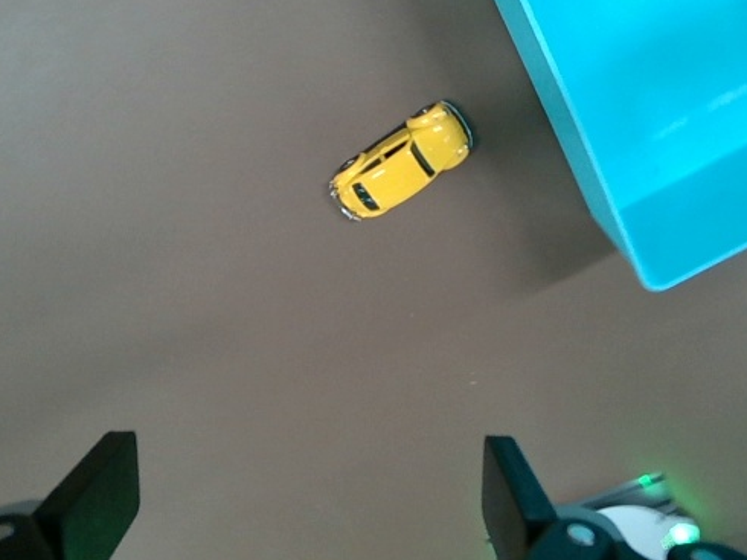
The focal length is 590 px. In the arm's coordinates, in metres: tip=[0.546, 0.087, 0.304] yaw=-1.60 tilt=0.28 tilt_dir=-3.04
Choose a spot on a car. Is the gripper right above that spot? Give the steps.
Car: at (377, 179)
Spot straight below the gripper: (321, 155)
Offset right in the image ≈ 0.040 m
Offset up in the image ≈ -0.009 m
Image right, in the arm's axes = (cos(yaw), sin(yaw)) = (cos(-1.60), sin(-1.60)) = (-0.029, -1.000)
Image up, in the arm's axes = (-sin(yaw), cos(yaw)) = (1.000, -0.029)
Move = offset right × image right + offset up × image up = 0.040 × (-0.029, -1.000) + (-0.009) × (1.000, -0.029) = (-0.010, -0.040) m
Goal = tip + move = (0.546, 0.087) + (-0.010, -0.040) = (0.536, 0.047) m
Length of the move = √((-0.010)² + (-0.040)²) = 0.041 m
Lined up (within 0.02 m)? 0.041 ≥ 0.02, so no
